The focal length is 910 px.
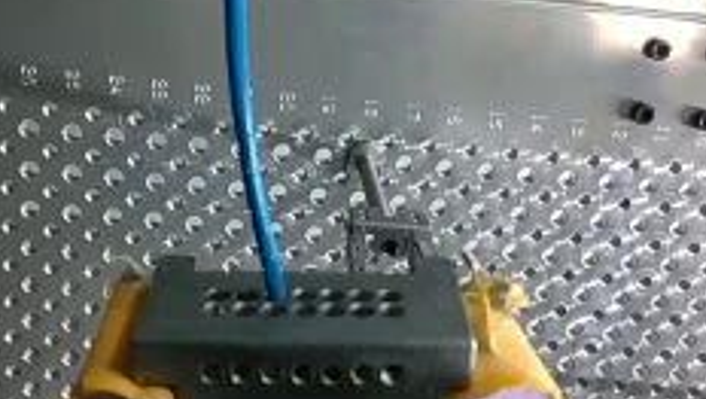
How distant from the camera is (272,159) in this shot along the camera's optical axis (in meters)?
0.466

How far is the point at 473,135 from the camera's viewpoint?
0.466 m

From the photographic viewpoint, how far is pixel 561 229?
1.583 ft

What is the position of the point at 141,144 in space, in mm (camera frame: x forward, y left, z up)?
(459, 106, 28)

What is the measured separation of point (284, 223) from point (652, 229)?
19.1 centimetres

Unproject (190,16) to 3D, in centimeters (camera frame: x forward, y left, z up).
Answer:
(44.3, 7.8, 8.7)

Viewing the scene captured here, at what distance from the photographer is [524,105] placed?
462 mm

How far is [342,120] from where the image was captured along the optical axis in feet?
1.513

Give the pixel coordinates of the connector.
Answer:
(299, 324)

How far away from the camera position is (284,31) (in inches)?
17.60

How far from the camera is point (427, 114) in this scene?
0.462 metres

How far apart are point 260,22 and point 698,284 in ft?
0.875

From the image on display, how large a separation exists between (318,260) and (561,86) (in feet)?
0.491

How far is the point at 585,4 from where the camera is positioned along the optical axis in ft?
1.480

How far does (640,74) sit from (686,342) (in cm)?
15.2
